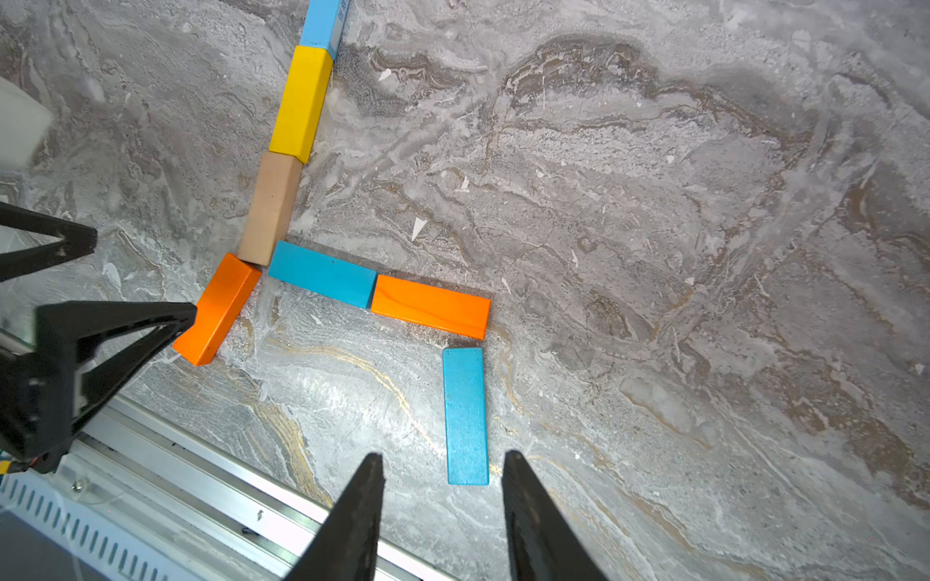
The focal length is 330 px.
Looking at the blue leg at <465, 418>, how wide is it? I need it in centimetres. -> 3 cm
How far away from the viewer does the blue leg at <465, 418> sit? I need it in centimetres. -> 24 cm
